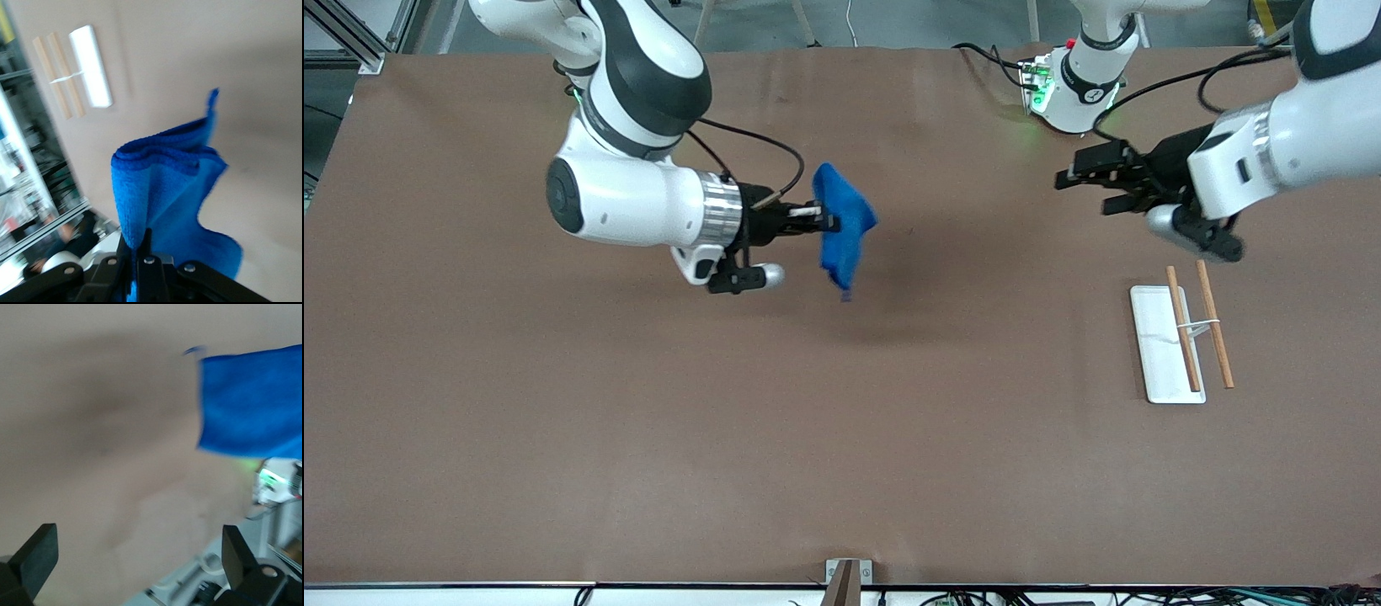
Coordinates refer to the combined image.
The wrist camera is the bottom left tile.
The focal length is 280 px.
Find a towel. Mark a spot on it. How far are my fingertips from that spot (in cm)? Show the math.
Where the fingertips would meet: at (139, 541), depth ≈ 16.4 cm
Towel: at (262, 400), depth ≈ 41.7 cm
Ahead = object depth − fingertip depth = 41.7 − 16.4 = 25.3 cm
Right of the fingertips ≈ 16.8 cm
Down from the fingertips ≈ -11.5 cm
Total distance = √(ahead² + right² + down²) = √(25.3² + 16.8² + (-11.5)²) = 32.5 cm
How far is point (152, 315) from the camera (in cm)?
59.4
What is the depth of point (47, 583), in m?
0.652
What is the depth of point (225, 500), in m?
0.991
